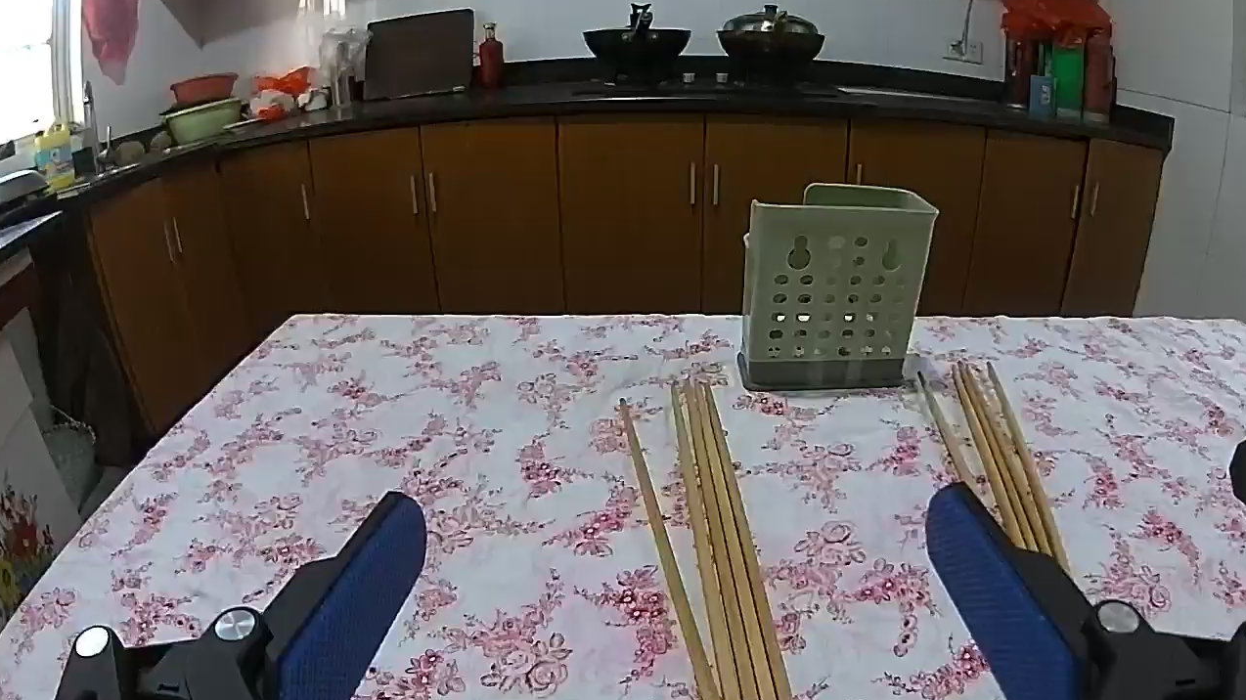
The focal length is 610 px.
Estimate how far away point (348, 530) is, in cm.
29.8
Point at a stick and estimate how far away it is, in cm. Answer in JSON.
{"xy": [654, 516], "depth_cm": 32.7}
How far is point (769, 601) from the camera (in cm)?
27.0
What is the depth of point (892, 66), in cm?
193.1
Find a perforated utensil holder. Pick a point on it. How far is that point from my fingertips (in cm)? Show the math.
Where the fingertips would meet: at (675, 478), depth: about 13.1 cm
Perforated utensil holder: at (833, 270), depth: about 41.1 cm
Ahead = object depth - fingertip depth = 41.1 - 13.1 = 28.0 cm
Right of the fingertips: about 11.0 cm
Down from the fingertips: about -7.0 cm
Straight-line distance = sqrt(ahead^2 + right^2 + down^2) = sqrt(28.0^2 + 11.0^2 + (-7.0)^2) = 30.9 cm
